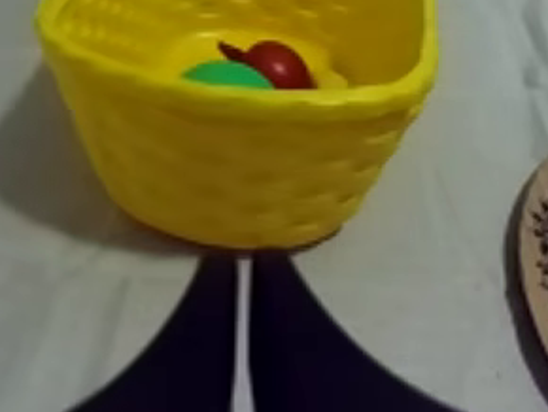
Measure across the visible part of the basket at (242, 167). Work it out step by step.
True span ≈ 17.1 cm
Edges: (50, 65), (435, 65)
Span in pixels = 435 − 50 = 385 px
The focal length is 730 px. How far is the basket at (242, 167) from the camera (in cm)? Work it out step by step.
Depth = focal length × true span / span in pixels = 730 × 17.1 / 385 = 32.4 cm
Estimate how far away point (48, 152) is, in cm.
42.5
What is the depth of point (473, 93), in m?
0.466
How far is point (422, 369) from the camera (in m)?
0.305
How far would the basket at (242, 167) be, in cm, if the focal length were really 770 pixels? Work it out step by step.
Depth = focal length × true span / span in pixels = 770 × 17.1 / 385 = 34.2 cm
